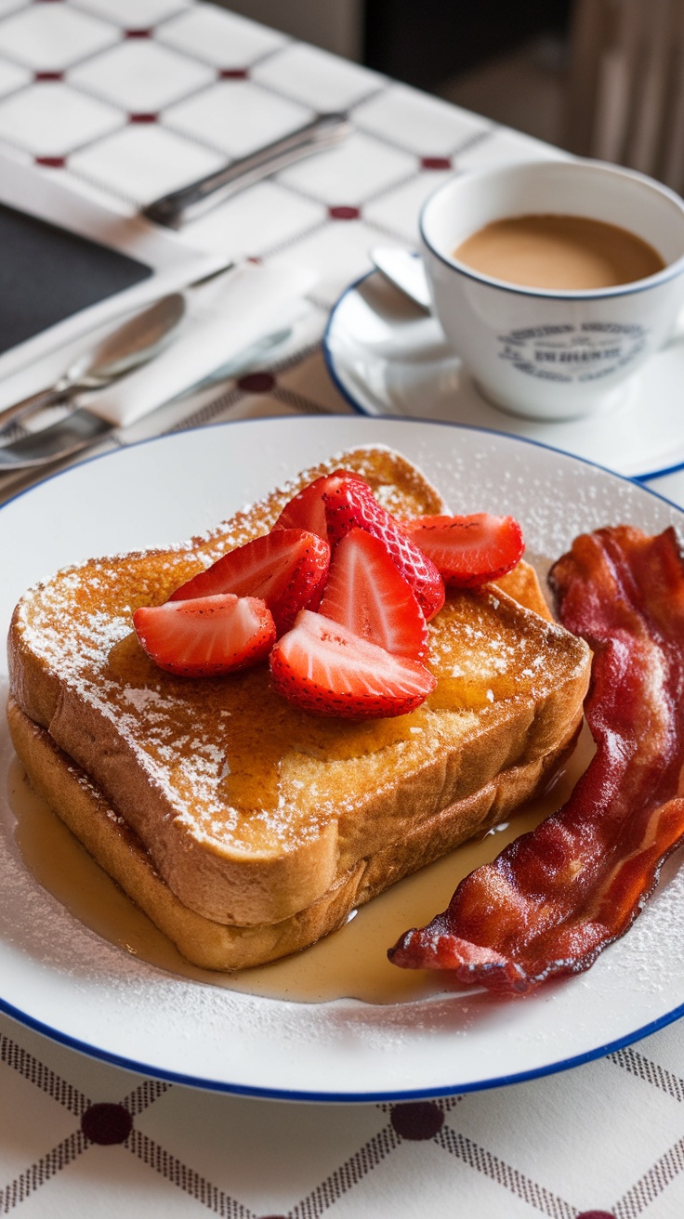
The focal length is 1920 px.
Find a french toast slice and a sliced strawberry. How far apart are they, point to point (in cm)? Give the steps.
French toast slice: pixel (269, 761), depth: about 51.5 cm
Sliced strawberry: pixel (344, 672), depth: about 50.9 cm
Gap across the image: about 3.1 cm
Depth gap = 51.5 - 50.9 = 0.6 cm
Distance = sqrt(gap across the image^2 + depth gap^2) = sqrt(3.1^2 + 0.6^2) = 3.2 cm
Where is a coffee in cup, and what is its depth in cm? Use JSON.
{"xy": [559, 253], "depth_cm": 68.8}
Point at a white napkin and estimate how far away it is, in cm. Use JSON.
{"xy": [206, 338], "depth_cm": 68.3}
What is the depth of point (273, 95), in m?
0.85
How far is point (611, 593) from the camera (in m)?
0.59
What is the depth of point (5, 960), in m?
0.49
